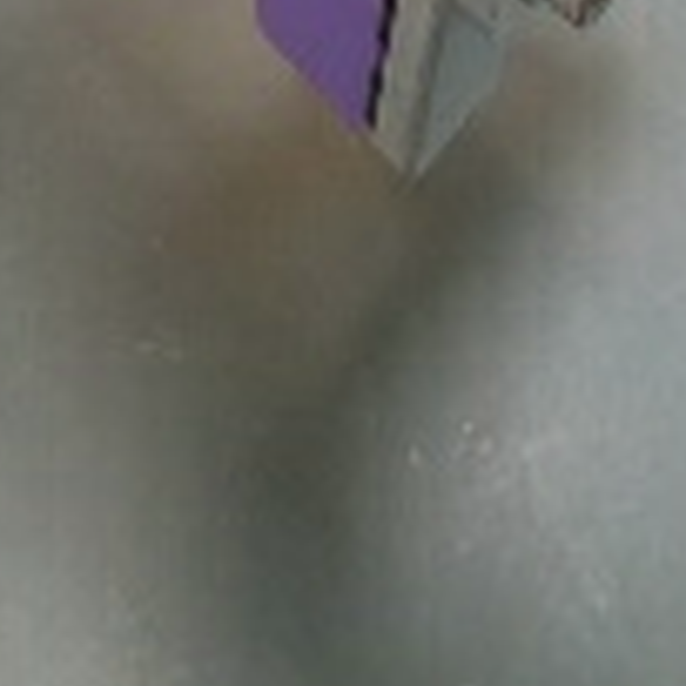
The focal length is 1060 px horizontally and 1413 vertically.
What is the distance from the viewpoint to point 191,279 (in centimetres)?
20.6

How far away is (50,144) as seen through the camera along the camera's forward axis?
0.216 m

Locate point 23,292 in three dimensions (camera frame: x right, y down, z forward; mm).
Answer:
(-63, -7, 203)

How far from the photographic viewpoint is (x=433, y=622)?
7.28 inches

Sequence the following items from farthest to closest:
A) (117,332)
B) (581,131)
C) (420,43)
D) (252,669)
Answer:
(581,131) > (117,332) > (252,669) > (420,43)

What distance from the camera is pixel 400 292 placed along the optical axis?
208 mm

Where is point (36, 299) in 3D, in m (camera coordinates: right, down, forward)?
(-0.060, -0.006, 0.202)

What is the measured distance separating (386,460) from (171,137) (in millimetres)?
68

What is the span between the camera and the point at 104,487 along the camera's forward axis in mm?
190

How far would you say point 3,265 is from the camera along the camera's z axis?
0.204 m

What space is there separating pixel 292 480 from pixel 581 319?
0.060 meters

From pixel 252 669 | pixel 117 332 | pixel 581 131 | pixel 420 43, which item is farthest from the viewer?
pixel 581 131

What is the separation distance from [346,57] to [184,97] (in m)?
0.090

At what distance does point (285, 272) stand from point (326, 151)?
0.023m

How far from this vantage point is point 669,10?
23.8 cm

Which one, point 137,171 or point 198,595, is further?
point 137,171

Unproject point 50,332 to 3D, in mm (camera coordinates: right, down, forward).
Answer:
(-56, -1, 200)

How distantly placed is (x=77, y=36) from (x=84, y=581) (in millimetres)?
94

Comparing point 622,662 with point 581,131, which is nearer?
point 622,662

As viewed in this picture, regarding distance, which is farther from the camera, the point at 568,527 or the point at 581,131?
the point at 581,131

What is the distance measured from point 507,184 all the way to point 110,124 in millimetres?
83

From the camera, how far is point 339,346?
203 mm

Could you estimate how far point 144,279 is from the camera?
8.08 inches
